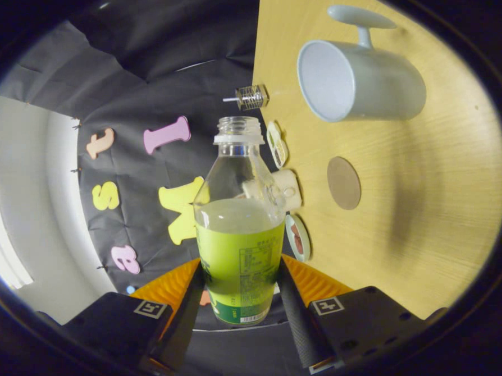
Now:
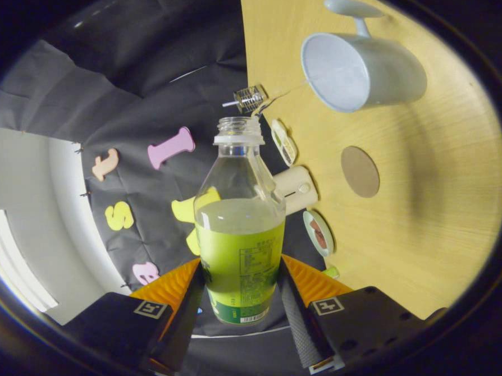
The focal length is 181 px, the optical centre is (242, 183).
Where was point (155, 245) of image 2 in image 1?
[137, 229]
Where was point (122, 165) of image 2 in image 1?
[116, 146]
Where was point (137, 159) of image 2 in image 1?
[132, 141]
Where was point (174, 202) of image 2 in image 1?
[161, 189]
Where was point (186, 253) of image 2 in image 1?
[166, 241]
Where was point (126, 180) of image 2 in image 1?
[118, 161]
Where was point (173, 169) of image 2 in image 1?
[165, 156]
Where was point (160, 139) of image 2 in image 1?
[157, 125]
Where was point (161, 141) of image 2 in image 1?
[159, 127]
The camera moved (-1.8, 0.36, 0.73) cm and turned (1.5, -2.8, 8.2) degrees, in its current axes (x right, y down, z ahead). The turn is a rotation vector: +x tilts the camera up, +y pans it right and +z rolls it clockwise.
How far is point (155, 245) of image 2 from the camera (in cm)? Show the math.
Same point in image 1: (137, 229)
Lens distortion: too large to triangulate
Estimated depth ≈ 88.8 cm
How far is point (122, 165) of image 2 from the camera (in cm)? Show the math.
Same point in image 1: (116, 146)
Lens distortion: too large to triangulate
Estimated depth ≈ 90.7 cm
